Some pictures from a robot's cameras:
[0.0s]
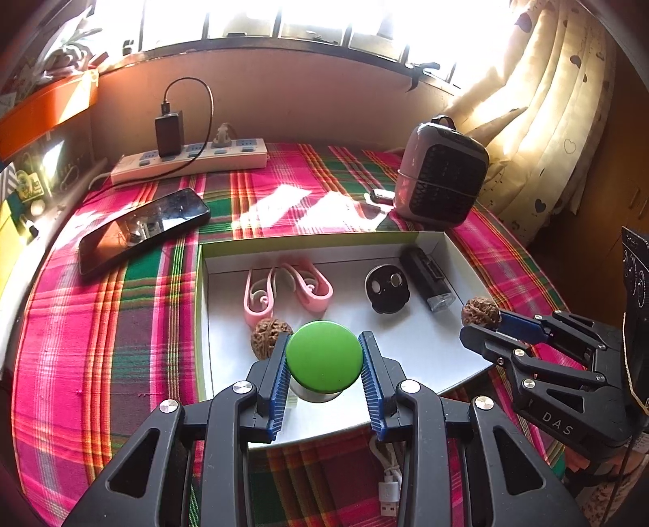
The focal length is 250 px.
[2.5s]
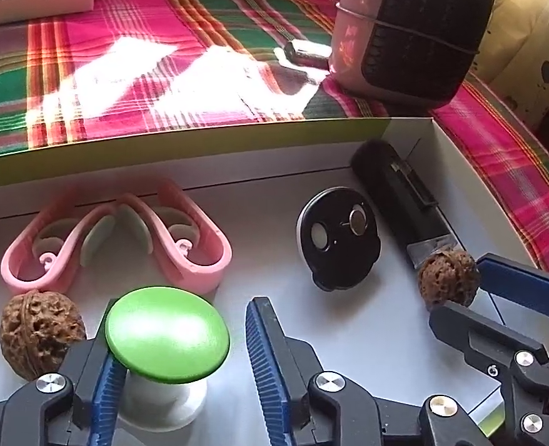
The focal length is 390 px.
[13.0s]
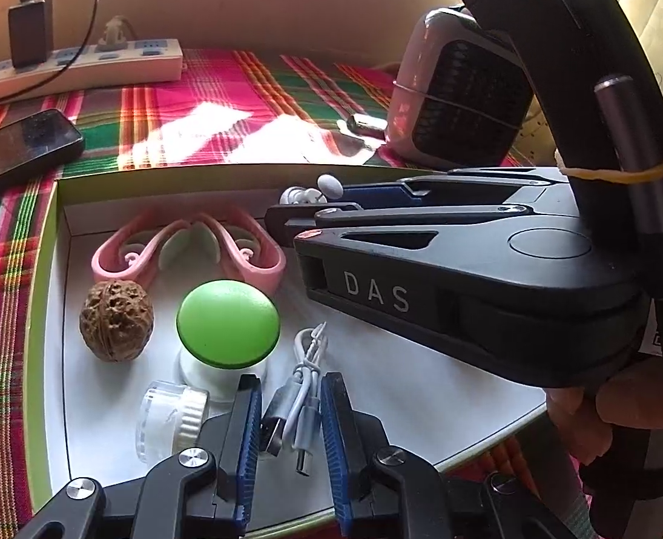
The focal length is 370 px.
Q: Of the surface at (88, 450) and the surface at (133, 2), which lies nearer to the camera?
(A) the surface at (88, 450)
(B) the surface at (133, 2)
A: A
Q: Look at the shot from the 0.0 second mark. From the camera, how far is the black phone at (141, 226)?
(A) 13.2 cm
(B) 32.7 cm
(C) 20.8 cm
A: C
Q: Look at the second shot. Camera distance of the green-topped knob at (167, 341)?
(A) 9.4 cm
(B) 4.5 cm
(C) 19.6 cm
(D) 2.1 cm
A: A
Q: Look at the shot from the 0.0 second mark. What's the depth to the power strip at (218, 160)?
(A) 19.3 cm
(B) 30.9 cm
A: B
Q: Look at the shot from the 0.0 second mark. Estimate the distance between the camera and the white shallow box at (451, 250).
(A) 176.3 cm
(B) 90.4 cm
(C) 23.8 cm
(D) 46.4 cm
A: C
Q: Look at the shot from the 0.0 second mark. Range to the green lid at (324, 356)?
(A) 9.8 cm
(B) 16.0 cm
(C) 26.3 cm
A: A
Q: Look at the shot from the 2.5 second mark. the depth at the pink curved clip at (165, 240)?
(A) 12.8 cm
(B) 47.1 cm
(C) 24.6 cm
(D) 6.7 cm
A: A
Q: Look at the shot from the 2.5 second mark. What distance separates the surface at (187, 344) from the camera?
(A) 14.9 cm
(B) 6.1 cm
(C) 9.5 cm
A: C
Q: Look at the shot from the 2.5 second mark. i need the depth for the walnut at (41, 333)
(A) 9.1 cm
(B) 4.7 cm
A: A
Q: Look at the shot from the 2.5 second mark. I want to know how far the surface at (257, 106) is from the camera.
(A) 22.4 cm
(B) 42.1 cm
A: A
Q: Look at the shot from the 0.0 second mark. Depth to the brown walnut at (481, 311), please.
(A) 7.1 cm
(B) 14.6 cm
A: B
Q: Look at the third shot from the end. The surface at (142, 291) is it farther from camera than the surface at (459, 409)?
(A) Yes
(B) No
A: A
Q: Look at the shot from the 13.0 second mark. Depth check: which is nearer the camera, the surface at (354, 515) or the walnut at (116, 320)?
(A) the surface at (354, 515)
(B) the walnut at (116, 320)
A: A
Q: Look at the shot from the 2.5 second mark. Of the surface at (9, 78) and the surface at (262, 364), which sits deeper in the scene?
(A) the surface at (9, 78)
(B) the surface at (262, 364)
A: A
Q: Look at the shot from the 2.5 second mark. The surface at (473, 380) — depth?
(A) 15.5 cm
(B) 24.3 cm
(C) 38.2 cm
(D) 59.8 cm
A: A
